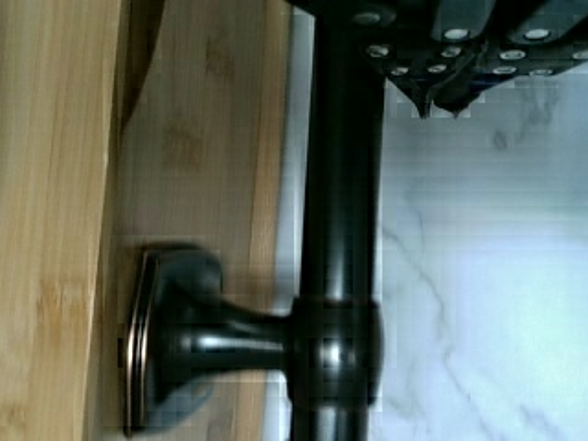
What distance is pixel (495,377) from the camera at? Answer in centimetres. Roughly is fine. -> 20 centimetres.
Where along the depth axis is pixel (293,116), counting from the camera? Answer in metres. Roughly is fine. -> 0.22 metres.
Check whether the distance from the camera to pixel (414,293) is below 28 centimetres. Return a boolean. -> True
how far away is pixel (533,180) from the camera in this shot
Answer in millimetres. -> 202 millimetres.
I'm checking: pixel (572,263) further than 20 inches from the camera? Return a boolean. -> False
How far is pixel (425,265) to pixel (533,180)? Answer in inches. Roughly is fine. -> 2 inches.
